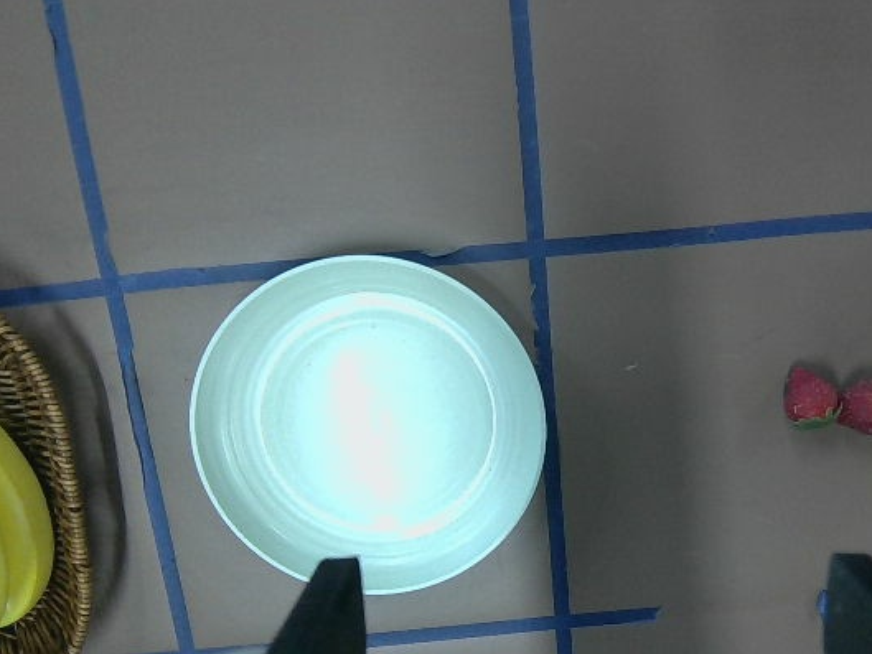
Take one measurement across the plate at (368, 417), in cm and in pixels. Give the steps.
Real size ~ 19.8 cm
Edges: (193, 385), (541, 460)
Size in the image = sqrt((541 - 193)**2 + (460 - 385)**2) = 356 px
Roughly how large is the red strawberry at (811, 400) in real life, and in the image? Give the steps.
Real size ~ 3.2 cm
Edges: (811, 373), (811, 427)
Size in the image = 427 - 373 = 54 px
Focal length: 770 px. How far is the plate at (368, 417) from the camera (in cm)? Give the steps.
Distance = focal length * real size / size in the image = 770 * 19.8 / 356 = 42.8 cm
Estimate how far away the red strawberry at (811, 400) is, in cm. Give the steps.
Distance = focal length * real size / size in the image = 770 * 3.2 / 54 = 45.6 cm
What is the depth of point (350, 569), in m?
0.138
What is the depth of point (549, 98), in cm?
41.5
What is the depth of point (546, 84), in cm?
41.3
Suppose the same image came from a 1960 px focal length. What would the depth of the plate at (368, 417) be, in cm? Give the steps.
Distance = focal length * real size / size in the image = 1960 * 19.8 / 356 = 109.0 cm
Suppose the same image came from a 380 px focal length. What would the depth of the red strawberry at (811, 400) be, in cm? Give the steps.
Distance = focal length * real size / size in the image = 380 * 3.2 / 54 = 22.5 cm
